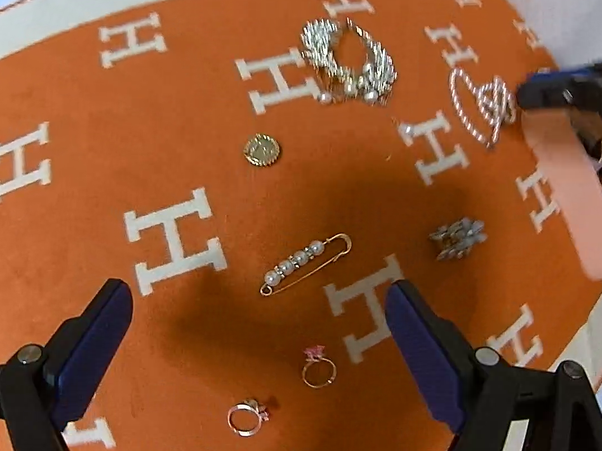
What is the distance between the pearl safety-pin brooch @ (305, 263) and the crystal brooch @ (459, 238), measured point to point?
9.2 centimetres
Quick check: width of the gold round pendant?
2.0 centimetres
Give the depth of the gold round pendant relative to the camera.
19.0 centimetres
